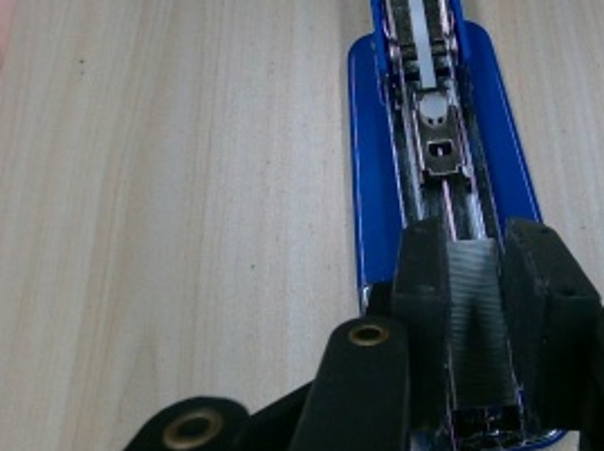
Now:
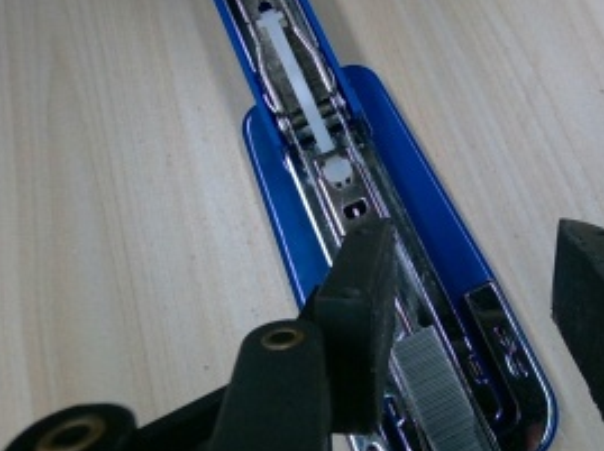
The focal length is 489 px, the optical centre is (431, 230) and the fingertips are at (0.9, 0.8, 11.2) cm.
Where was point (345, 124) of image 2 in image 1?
[451, 68]
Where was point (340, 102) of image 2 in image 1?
[453, 45]
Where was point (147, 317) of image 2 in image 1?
[212, 205]
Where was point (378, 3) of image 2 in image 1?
out of view
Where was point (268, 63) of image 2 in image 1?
out of view
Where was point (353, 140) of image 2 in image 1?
[455, 86]
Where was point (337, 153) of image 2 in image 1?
[438, 92]
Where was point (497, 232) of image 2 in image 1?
[565, 218]
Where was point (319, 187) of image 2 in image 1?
[411, 119]
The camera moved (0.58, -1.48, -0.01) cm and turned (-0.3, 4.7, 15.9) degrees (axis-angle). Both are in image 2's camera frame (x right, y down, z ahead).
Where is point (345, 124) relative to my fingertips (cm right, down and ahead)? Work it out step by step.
Same point in image 1: (451, 68)
Lens distortion: small
Without the rotation = (451, 68) rotated by (0.3, -4.7, -15.9) degrees = (366, 71)
Disparity in y = 71 - 124 = -53 px
Pixels from centre = 71 - 230 = -159 px
Depth = (focal length · move down - pixels from centre · move ahead) / disparity = (489 · (-1.48) - (-159) · (-0.01)) / (-53) = (-723.72 - 1.59) / (-53) = -725.31 / (-53) = 13.7 cm
Right of the camera = (x - centre x) · depth / focal length = (345 - 431) · 13.7 / 489 = -2.4 cm
Down from the camera = (y - centre y) · depth / focal length = (124 - 230) · 13.7 / 489 = -3.0 cm
From the fingertips = (right, down, depth) - fingertips = (-2.4, -3.0, 13.7) - (0.9, 0.8, 11.2) = (-3.3, -3.8, 2.5) cm
Between the fingers? no
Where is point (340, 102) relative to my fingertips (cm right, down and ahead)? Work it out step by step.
Same point in image 1: (453, 45)
Lens distortion: small
Without the rotation = (453, 45) rotated by (0.3, -4.7, -15.9) degrees = (361, 48)
Disparity in y = 48 - 102 = -54 px
Pixels from centre = 48 - 230 = -182 px
Depth = (focal length · move down - pixels from centre · move ahead) / disparity = (489 · (-1.48) - (-182) · (-0.01)) / (-54) = (-723.72 - 1.82) / (-54) = -725.54 / (-54) = 13.4 cm
Right of the camera = (x - centre x) · depth / focal length = (340 - 431) · 13.4 / 489 = -2.5 cm
Down from the camera = (y - centre y) · depth / focal length = (102 - 230) · 13.4 / 489 = -3.5 cm
From the fingertips = (right, down, depth) - fingertips = (-2.5, -3.5, 13.4) - (0.9, 0.8, 11.2) = (-3.4, -4.3, 2.2) cm
Between the fingers? no
